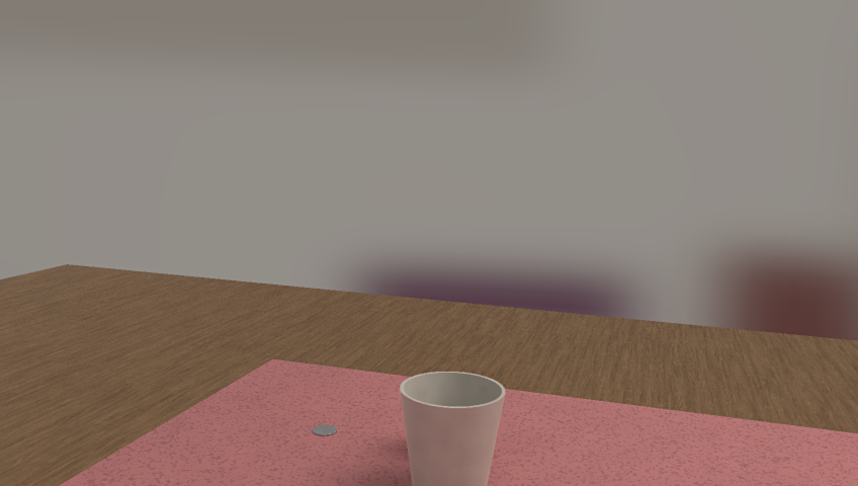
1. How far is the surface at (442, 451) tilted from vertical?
8°.
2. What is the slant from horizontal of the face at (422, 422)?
82°.
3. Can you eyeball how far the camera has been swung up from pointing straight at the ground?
81°.
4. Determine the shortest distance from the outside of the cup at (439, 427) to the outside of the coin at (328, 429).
128 mm.
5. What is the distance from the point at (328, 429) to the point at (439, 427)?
208 mm.
